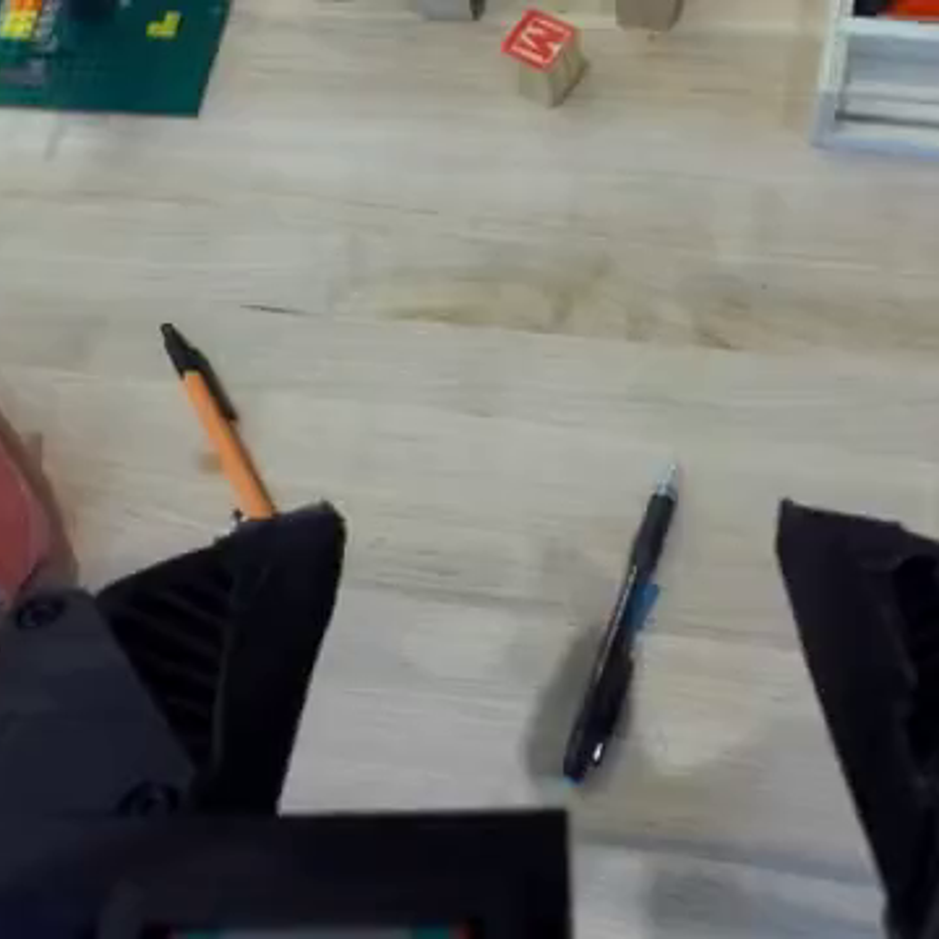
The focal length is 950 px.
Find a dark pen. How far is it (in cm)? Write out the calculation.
Pixel: (619, 627)
Edges: (576, 784), (677, 479)
Apparent size = sqrt((677 - 576)**2 + (784 - 479)**2) = 321 px
Real size ~ 13.8 cm
Depth = focal length * real size / apparent size = 950 * 13.8 / 321 = 40.8 cm
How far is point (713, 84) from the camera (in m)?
0.496
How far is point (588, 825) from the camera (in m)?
0.396
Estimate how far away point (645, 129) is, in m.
0.493
